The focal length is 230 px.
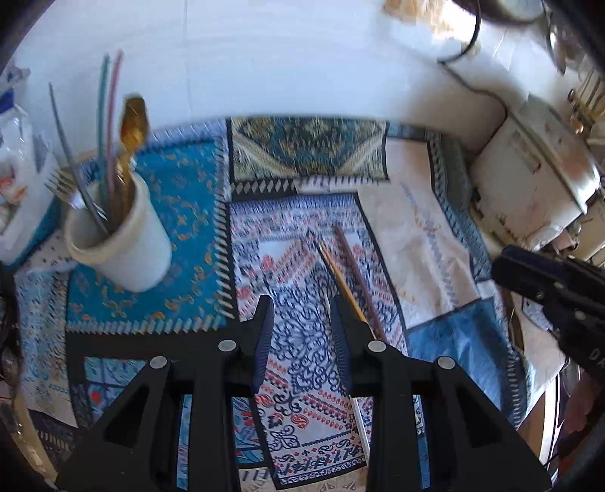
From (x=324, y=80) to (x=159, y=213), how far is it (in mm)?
269

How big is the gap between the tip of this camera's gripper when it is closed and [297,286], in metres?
0.108

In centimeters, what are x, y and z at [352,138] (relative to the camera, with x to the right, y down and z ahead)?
(7.5, -16.1, 32.3)

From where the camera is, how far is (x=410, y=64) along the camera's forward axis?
22.6cm

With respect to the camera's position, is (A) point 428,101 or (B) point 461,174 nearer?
(A) point 428,101

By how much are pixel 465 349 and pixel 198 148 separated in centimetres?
45.5

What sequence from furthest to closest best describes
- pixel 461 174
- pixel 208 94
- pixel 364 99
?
pixel 461 174 > pixel 364 99 > pixel 208 94

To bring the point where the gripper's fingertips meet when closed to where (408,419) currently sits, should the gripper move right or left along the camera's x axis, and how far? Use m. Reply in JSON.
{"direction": "right", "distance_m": 0.028}

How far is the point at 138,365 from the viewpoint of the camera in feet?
0.535

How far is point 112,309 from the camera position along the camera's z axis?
0.594 ft

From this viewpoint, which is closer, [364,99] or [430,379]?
[430,379]

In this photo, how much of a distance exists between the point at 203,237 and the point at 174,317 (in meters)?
0.094

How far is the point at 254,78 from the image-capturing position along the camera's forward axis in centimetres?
22.8

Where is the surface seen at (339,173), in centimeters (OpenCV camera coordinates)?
(5.4, -10.4, 32.8)

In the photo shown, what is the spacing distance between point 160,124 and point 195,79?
81mm

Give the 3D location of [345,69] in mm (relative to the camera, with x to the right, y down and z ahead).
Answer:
(55, -225, 235)

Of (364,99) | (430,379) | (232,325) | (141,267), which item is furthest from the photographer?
(364,99)

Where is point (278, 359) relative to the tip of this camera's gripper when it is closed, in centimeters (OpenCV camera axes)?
(-2.3, 7.3, 6.8)

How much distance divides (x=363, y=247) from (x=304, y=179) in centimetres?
12.0

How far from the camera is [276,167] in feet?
1.025

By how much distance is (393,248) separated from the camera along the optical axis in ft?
0.924

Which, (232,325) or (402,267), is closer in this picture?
(232,325)

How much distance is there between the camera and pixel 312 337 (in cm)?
21.5

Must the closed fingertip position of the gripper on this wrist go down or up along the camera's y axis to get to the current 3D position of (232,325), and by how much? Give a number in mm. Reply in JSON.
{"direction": "down", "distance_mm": 43}

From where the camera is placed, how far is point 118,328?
173mm

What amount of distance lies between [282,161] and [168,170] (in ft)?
0.548

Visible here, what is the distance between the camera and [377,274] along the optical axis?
26.0cm
